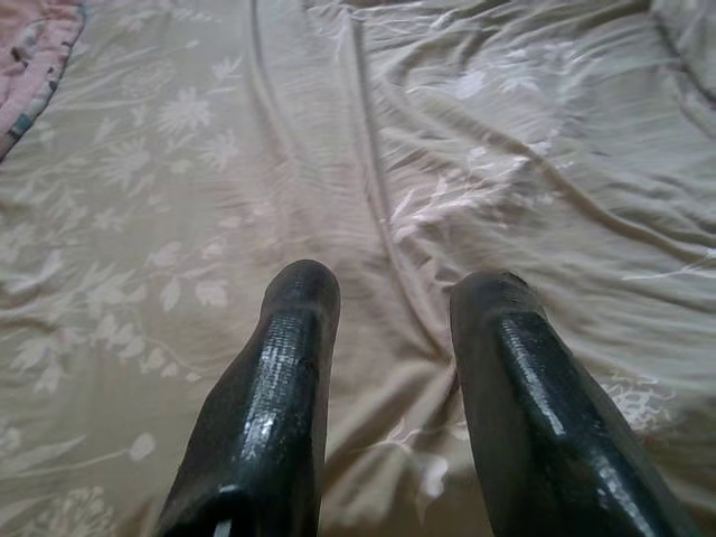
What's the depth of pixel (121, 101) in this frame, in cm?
58.5 cm
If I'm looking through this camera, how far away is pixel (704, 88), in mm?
436 mm
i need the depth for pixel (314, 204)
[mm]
442 mm
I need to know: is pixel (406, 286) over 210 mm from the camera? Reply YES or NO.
YES
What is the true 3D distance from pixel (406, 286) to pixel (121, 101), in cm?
48.2 cm
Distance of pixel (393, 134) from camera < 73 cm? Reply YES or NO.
YES
